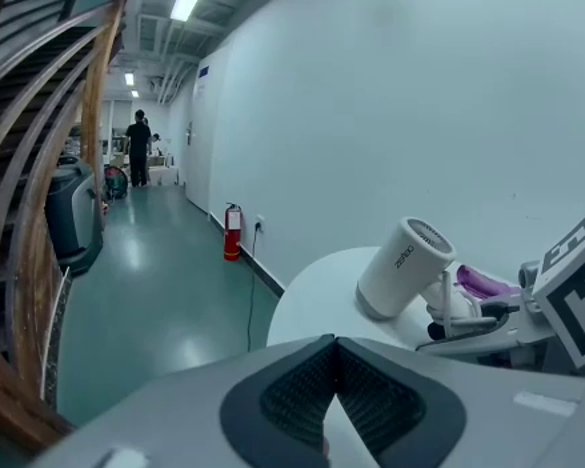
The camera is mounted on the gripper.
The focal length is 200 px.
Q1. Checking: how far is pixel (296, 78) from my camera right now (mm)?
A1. 1041 millimetres

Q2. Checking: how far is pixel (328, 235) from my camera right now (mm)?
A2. 952 millimetres

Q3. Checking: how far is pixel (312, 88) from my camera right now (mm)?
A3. 946 millimetres

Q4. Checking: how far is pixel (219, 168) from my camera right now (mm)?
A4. 2145 millimetres

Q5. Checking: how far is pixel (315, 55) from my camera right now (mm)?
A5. 906 millimetres

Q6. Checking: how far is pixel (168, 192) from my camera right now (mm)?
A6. 3904 millimetres

